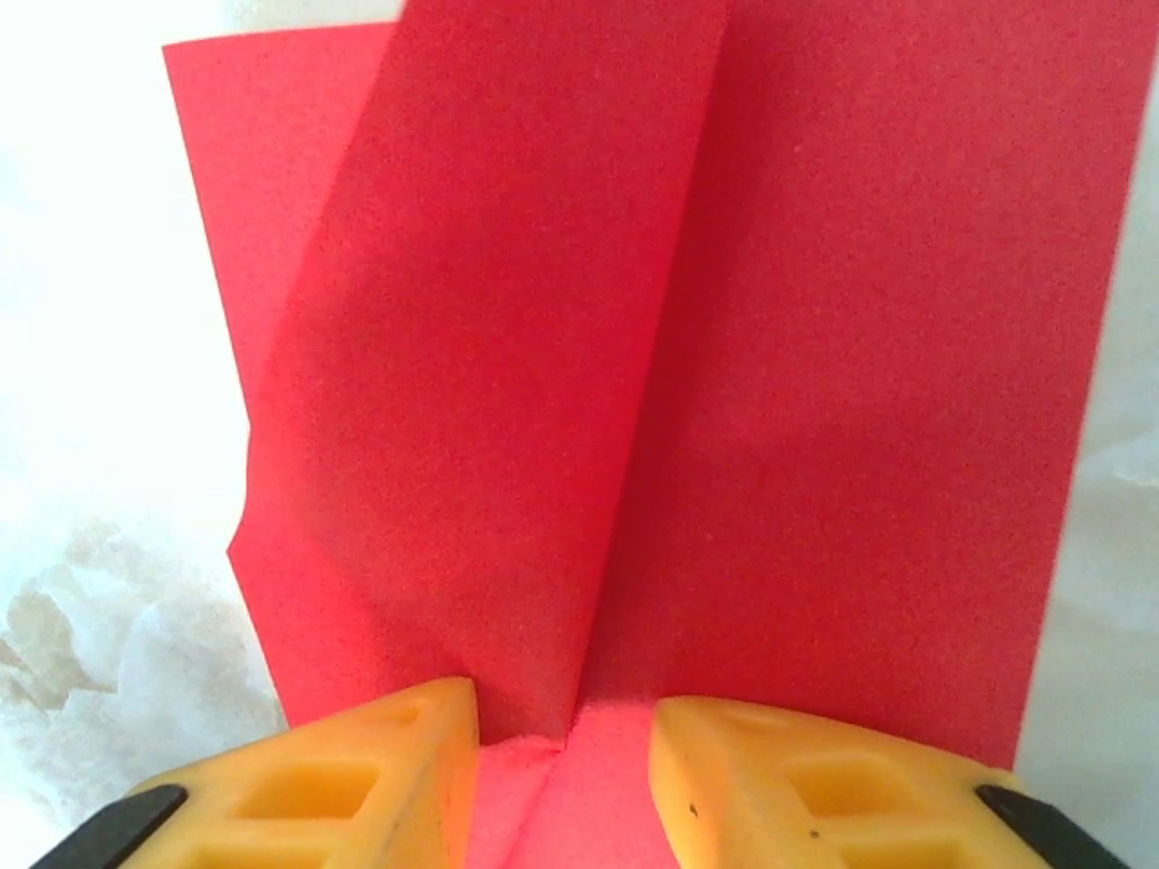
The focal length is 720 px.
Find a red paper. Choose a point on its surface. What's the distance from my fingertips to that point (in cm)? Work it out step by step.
Where the fingertips would meet: pixel (585, 711), depth ≈ 9.3 cm
Red paper: pixel (448, 225), depth ≈ 7.8 cm
Forward = object depth - fingertip depth = 7.8 - 9.3 = -1.5 cm
Right of the fingertips ≈ -1.5 cm
Down from the fingertips ≈ -5.9 cm
Straight-line distance = √(forward² + right² + down²) = √((-1.5)² + (-1.5)² + (-5.9)²) = 6.3 cm
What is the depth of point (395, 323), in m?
0.084
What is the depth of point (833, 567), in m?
0.073
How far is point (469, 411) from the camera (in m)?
0.084
